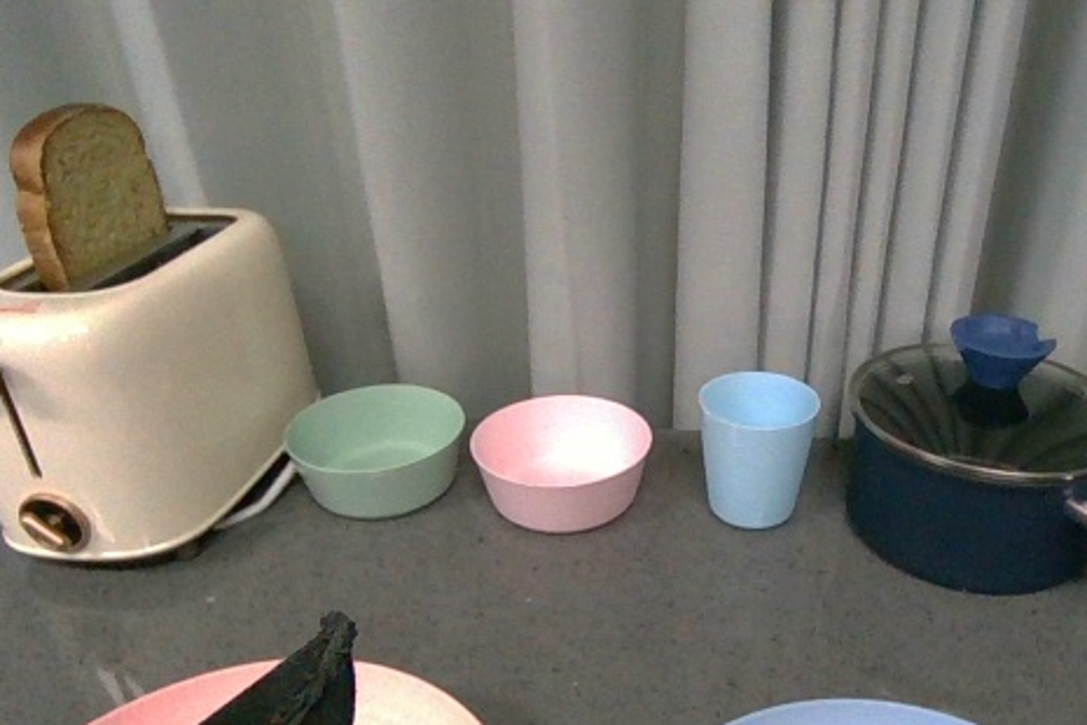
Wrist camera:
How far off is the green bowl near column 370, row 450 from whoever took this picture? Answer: About 25.9 inches
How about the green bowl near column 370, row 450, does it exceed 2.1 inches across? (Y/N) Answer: Y
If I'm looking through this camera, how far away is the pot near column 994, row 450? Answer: About 20.5 inches
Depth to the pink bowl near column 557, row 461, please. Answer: About 25.4 inches
